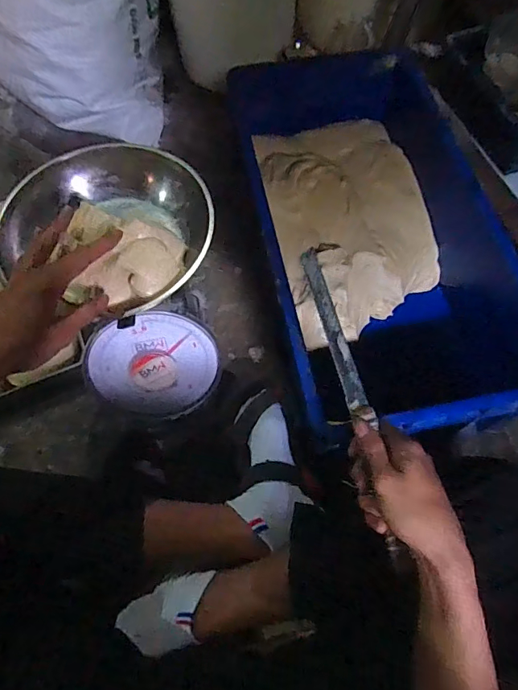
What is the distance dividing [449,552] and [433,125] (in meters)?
0.685

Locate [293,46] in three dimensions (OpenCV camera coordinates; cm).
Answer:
(6.8, -59.8, 90.2)

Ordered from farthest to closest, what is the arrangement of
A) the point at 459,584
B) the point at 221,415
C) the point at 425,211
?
the point at 425,211 → the point at 221,415 → the point at 459,584

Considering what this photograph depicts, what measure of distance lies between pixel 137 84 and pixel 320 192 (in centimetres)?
46.9

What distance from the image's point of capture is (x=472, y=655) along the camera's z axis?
33.3 centimetres

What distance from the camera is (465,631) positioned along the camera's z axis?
33.6 centimetres

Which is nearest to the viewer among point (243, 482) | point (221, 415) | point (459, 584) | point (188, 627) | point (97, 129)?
point (459, 584)

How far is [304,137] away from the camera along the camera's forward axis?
2.765ft

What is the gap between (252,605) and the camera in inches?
20.22

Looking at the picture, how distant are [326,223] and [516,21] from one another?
51.4 centimetres

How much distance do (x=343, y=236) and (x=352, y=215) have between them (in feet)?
0.163

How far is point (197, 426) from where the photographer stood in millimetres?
687

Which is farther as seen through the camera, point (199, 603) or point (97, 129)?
point (97, 129)

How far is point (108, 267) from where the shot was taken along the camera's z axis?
0.476m

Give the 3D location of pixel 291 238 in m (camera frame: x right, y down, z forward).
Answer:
(0.052, -0.171, 0.722)

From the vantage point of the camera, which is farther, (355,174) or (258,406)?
(355,174)

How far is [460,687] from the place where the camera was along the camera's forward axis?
0.333 m

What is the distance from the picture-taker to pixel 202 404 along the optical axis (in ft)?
2.263

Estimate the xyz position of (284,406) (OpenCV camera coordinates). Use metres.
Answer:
(0.036, 0.089, 0.648)

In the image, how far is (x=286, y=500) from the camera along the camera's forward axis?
0.574 meters

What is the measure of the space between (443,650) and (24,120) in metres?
1.149

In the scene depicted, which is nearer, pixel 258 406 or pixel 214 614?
pixel 214 614

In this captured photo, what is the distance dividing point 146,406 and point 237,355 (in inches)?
6.79
